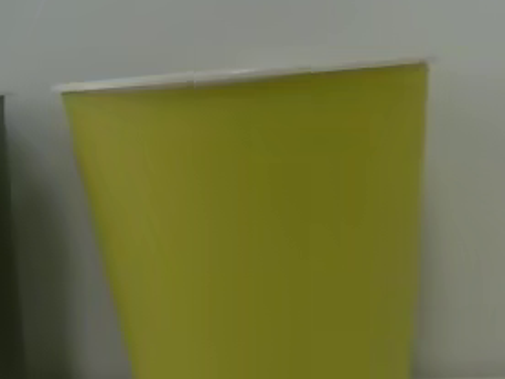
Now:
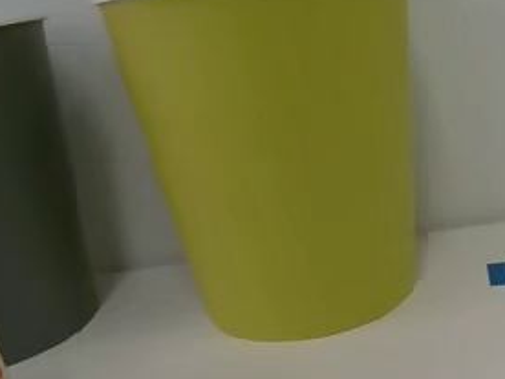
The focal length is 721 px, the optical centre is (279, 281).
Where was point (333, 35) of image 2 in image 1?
[339, 162]
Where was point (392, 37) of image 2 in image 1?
[406, 168]
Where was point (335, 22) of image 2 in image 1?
[342, 147]
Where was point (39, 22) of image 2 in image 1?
out of view
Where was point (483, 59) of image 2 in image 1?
[498, 194]
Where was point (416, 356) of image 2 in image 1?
out of view
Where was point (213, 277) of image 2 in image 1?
out of view
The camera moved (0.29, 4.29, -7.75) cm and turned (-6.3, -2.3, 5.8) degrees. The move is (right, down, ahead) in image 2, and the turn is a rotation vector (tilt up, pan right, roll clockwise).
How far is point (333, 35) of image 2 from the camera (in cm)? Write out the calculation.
In image 1: (339, 162)
Lens distortion: small
Without the rotation = (339, 162) rotated by (6.3, 2.3, -5.8) degrees = (353, 71)
Shift in y = 71 − 35 = 36 px
Pixels from centre = 71 − 281 = -210 px
Depth = (focal length × move down − pixels from centre × move ahead) / shift = (721 × 4.29 − (-210) × (-7.75)) / 36 = (3093.09 − 1627.5) / 36 = 1465.59 / 36 = 40.7 cm
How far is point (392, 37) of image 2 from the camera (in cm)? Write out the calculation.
In image 1: (406, 168)
Lens distortion: small
Without the rotation = (406, 168) rotated by (6.3, 2.3, -5.8) degrees = (423, 70)
Shift in y = 70 − 37 = 33 px
Pixels from centre = 70 − 281 = -211 px
Depth = (focal length × move down − pixels from centre × move ahead) / shift = (721 × 4.29 − (-211) × (-7.75)) / 33 = (3093.09 − 1635.25) / 33 = 1457.84 / 33 = 44.2 cm
